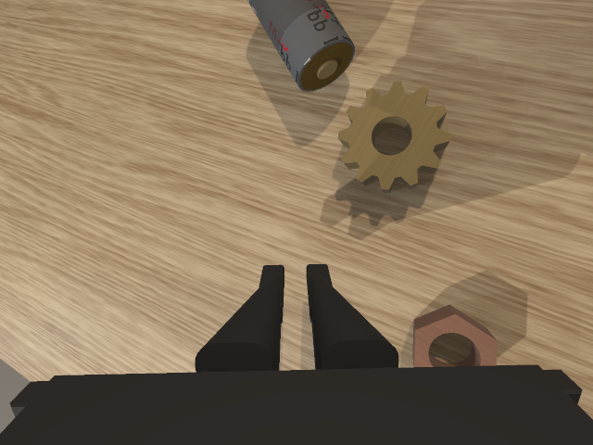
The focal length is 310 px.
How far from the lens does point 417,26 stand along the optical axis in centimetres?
12.4

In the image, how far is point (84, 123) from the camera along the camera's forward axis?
18.2cm

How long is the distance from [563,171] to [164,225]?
174 millimetres

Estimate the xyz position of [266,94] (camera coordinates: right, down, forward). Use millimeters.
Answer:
(-14, -60, 145)

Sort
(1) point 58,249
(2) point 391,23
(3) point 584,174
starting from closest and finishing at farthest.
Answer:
(3) point 584,174 → (2) point 391,23 → (1) point 58,249

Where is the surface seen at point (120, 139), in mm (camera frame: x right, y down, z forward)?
(-99, -47, 173)

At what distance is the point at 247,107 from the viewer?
0.486ft

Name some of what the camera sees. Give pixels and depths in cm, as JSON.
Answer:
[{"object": "gear", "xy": [404, 119], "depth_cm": 11.3}, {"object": "battery", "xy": [307, 39], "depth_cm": 11.2}, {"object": "nut", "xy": [457, 324], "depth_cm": 10.7}]

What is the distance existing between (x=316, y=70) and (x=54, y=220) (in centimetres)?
18.2

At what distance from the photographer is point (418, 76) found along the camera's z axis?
0.406 feet

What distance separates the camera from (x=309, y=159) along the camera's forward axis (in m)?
0.138

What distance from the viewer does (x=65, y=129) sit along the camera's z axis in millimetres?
187

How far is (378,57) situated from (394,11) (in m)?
0.019

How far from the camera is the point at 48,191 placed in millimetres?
192

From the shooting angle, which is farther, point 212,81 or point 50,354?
point 50,354

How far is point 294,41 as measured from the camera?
0.375 feet

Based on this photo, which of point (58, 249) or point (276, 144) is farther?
point (58, 249)

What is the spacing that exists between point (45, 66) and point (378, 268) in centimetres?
23.3
